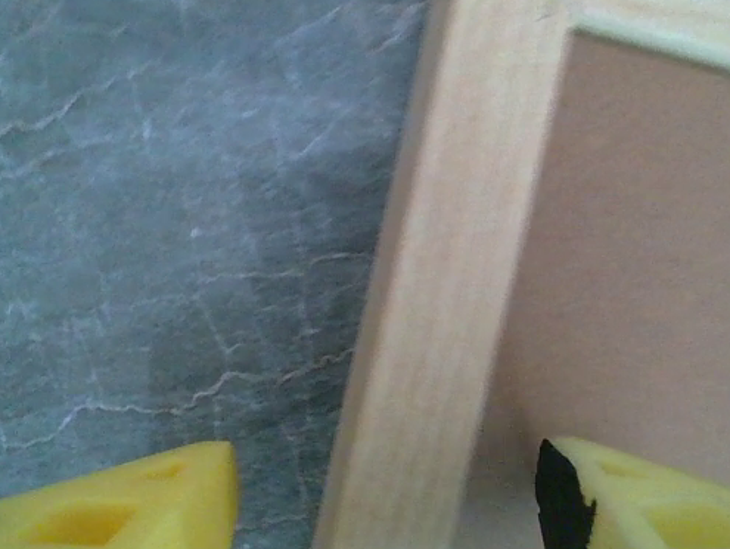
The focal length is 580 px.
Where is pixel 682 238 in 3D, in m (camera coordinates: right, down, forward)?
(0.062, -0.007, 0.111)

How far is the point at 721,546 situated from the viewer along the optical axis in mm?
68

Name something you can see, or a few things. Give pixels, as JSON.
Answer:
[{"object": "wooden rail", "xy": [457, 194]}]

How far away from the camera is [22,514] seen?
6.9 cm

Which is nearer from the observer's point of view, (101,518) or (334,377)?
(101,518)

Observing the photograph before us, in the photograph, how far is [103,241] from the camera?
4.17 inches

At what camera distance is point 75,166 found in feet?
0.341

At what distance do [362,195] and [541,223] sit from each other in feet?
0.112

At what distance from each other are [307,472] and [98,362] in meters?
0.045

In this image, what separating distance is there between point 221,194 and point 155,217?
13 mm

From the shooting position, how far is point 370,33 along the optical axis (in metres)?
0.105

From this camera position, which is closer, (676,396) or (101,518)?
(101,518)

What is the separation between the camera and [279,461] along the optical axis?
114 millimetres

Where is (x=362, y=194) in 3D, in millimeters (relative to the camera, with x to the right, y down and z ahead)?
(-1, -15, 109)

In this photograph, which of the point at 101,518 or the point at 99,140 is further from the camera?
the point at 99,140

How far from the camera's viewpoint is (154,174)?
10.5 centimetres

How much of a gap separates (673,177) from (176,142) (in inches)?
3.68

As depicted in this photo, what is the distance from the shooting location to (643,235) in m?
0.110
